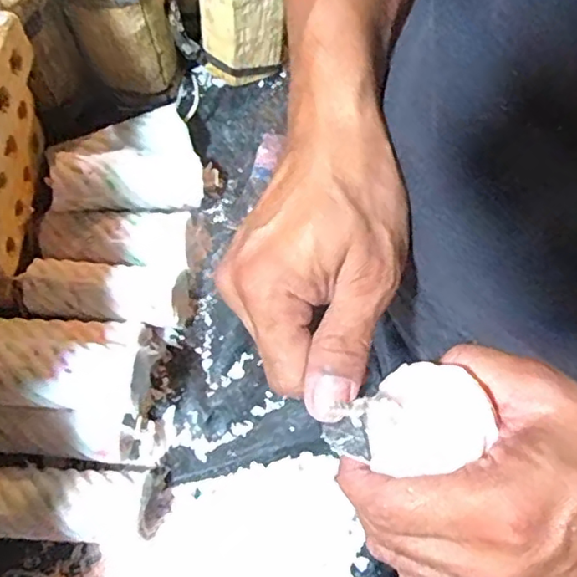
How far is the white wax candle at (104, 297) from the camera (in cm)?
53.5
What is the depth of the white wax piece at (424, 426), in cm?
25.1
